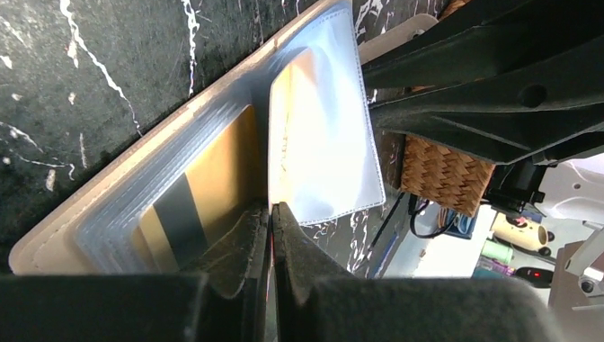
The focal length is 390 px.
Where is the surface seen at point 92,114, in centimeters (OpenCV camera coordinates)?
(-4.9, -1.3, 8.7)

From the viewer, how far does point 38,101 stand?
0.075 meters

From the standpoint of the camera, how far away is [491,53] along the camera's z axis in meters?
0.167

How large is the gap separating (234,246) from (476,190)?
1.080ft

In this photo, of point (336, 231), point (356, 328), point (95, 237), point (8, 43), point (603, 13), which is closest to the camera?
point (356, 328)

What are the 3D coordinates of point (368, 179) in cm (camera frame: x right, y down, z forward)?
(2.9, 0.4, 17.8)

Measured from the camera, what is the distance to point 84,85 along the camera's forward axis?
0.271 feet

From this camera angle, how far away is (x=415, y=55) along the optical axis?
0.180 m

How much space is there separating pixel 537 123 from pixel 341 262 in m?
0.204

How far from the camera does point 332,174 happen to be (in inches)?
6.93

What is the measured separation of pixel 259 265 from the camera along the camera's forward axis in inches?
3.43

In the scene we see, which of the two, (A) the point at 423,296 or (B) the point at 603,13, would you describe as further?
(B) the point at 603,13

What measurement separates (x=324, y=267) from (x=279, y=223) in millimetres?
33

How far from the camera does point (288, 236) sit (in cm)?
10.3

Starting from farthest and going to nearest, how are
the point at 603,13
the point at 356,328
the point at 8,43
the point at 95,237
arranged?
the point at 603,13 → the point at 95,237 → the point at 8,43 → the point at 356,328

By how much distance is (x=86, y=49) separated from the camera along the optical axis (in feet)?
0.262

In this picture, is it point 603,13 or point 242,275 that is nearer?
point 242,275

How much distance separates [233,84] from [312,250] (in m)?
0.063

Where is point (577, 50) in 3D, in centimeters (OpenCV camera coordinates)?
(9.0, -3.9, 13.1)

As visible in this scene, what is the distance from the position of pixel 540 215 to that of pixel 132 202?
55.9 centimetres

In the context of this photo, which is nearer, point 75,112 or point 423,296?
point 423,296

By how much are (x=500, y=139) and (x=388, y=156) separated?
16.5 cm

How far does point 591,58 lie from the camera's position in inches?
5.03
